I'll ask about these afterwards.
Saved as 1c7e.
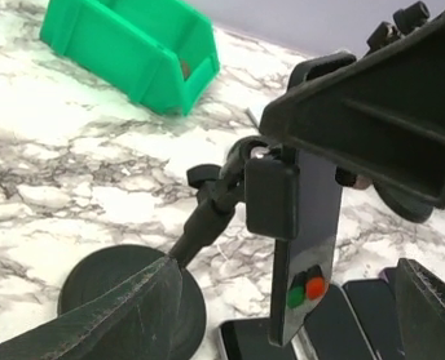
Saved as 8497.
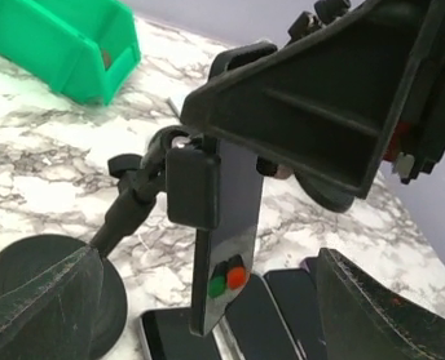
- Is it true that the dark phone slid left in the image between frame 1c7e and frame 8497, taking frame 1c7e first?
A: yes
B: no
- A
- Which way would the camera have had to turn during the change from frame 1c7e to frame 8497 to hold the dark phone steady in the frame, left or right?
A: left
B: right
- A
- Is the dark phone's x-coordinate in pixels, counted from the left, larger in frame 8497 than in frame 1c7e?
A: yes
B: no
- B
